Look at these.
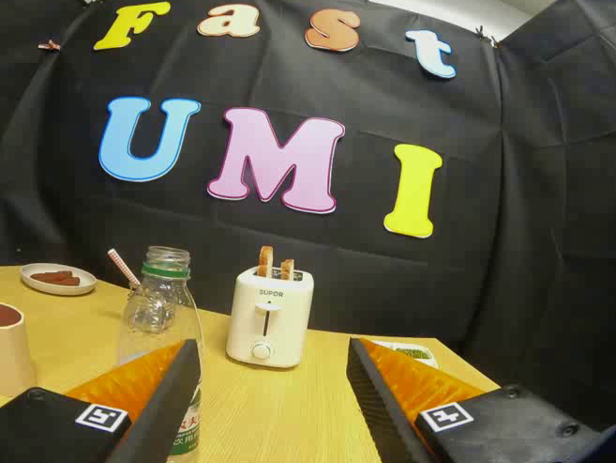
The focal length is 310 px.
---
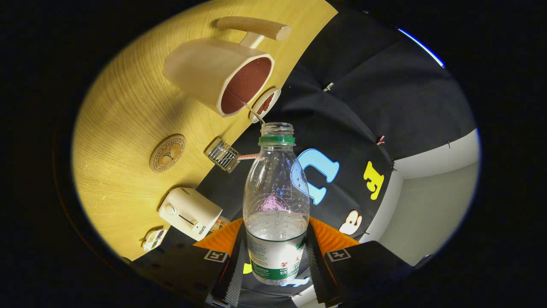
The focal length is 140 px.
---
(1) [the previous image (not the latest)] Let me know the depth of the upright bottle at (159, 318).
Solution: 18.8 cm
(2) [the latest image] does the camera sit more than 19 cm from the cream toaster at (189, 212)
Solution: yes
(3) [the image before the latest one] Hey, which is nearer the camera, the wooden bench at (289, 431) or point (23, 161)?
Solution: the wooden bench at (289, 431)
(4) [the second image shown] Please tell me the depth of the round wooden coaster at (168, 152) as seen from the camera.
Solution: 21.7 cm
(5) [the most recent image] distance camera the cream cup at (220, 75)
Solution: 7.4 cm
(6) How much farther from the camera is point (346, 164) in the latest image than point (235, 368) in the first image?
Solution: 53.2 cm
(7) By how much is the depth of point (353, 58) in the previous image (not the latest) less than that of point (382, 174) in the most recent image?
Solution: 26.4 cm
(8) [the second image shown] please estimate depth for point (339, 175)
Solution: 91.5 cm
